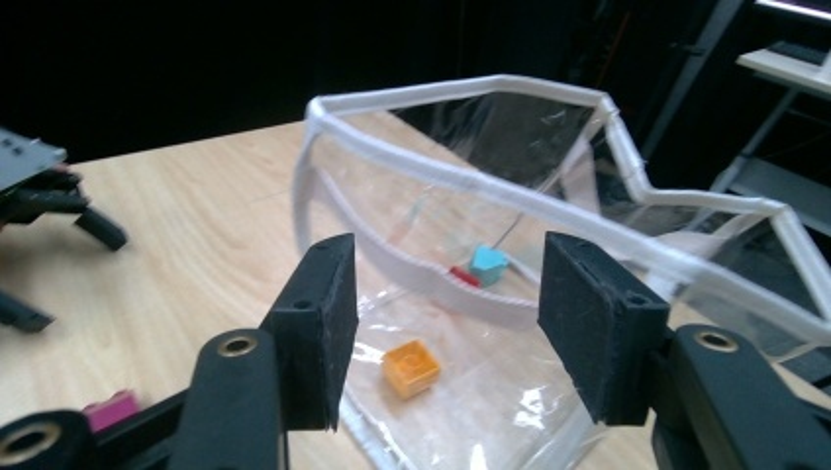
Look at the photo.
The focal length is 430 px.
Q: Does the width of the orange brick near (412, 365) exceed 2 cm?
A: Yep
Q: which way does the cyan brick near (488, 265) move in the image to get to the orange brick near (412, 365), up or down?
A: Down
